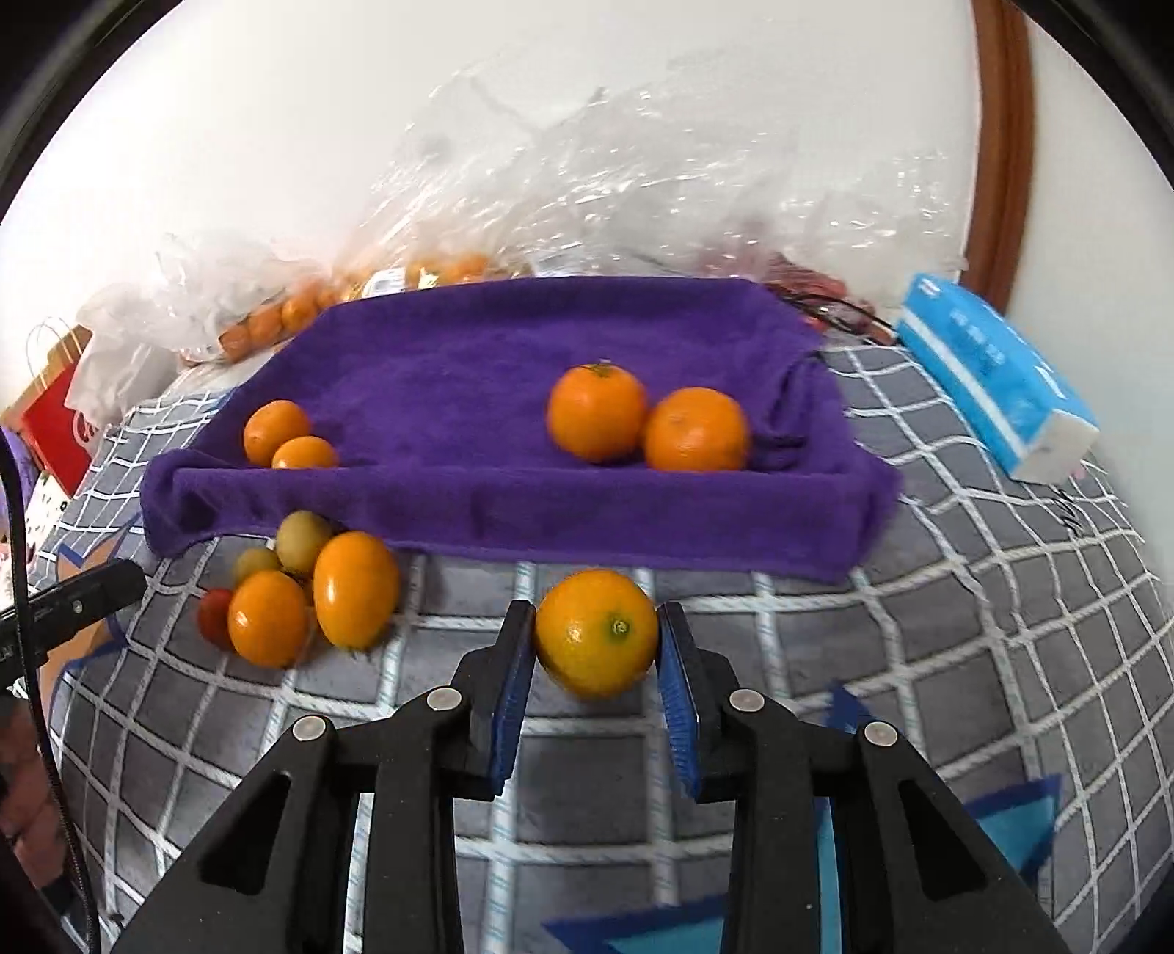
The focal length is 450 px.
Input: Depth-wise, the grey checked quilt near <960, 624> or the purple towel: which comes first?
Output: The grey checked quilt.
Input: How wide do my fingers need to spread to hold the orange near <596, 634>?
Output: Roughly 3.0 centimeters.
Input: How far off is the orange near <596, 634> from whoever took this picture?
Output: Roughly 9.9 centimeters.
